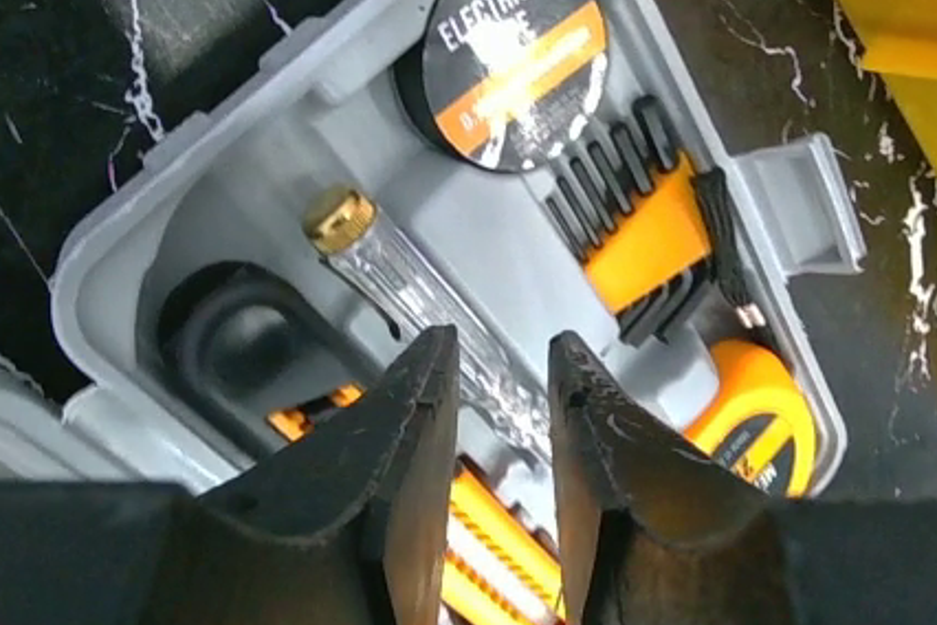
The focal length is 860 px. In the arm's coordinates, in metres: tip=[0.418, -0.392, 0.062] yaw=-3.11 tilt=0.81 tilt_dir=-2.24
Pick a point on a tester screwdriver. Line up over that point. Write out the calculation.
Tester screwdriver: at (388, 271)
Where the gripper would land: (426, 306)
Offset right in the picture ≈ -0.009 m
Offset up in the picture ≈ 0.009 m
Picture right, in the arm's axes = (cos(yaw), sin(yaw)) = (cos(-3.11), sin(-3.11)) = (-1.000, -0.032)
Picture up, in the arm's axes = (-sin(yaw), cos(yaw)) = (0.032, -1.000)
Move = offset right × picture right + offset up × picture up = -0.009 × (-1.000, -0.032) + 0.009 × (0.032, -1.000) = (0.009, -0.009) m
Goal = tip + move = (0.418, -0.392) + (0.009, -0.009) = (0.427, -0.401) m
Length of the move = √(0.009² + (-0.009)²) = 0.013 m
Lined up before moving (within 0.02 m)? 0.013 < 0.02, so yes
